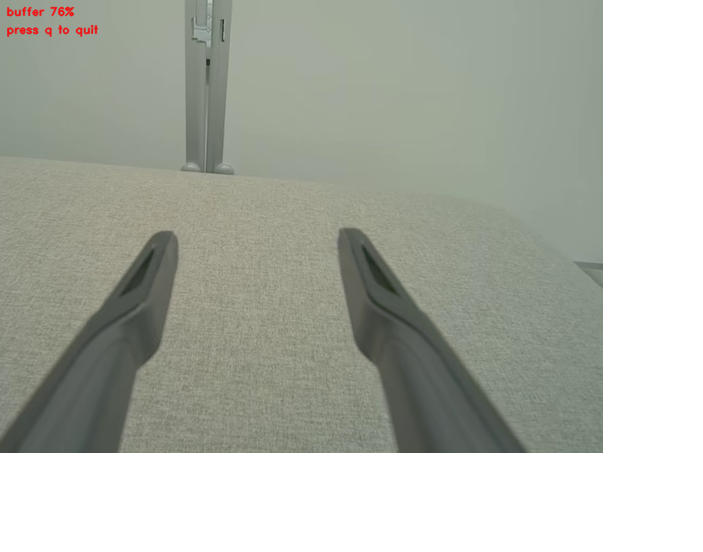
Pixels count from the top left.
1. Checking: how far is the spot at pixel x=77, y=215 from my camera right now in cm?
33.0 centimetres
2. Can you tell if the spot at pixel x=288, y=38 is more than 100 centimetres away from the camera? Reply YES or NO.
NO
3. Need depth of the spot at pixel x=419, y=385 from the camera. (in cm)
7.2 centimetres
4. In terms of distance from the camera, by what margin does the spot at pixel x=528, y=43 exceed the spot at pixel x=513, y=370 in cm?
45.0 centimetres
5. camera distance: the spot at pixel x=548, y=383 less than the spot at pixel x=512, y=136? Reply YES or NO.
YES
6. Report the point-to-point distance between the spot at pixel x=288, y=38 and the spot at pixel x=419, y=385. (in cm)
70.3 centimetres
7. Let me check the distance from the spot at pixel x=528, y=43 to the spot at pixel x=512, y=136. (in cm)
16.8 centimetres
